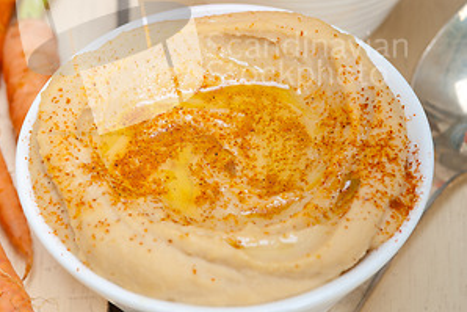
What is the depth value of the white bowl of hummus at (224,174)?
433 mm

What is the depth value of point (2,209)?
493 mm

What is the depth value of point (293,143)?
440 mm

What is the depth value of point (296,93)?
454 mm

What is the depth value of point (204,72)?
462 mm

How distant is point (204,72) from the white bowl of hummus at (224,174)?
40 mm

